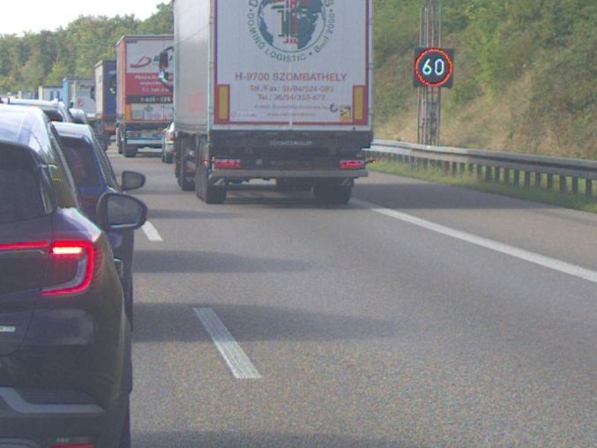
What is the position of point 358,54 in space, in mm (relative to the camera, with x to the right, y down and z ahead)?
(916, -2585, 46425)

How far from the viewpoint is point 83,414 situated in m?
9.85

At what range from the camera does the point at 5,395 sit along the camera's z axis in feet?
32.1

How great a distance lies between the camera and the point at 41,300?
988 centimetres

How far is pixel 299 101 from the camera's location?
152 ft

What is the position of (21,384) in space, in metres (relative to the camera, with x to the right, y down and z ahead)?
(-0.90, 0.52, 9.76)

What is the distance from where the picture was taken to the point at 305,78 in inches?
1825

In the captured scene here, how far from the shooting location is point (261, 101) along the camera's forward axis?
46092mm

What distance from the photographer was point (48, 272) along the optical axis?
9.90m

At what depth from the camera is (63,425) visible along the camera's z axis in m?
9.78

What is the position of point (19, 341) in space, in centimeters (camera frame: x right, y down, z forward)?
(-91, 38, 985)

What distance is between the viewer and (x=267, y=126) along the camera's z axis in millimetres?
46360
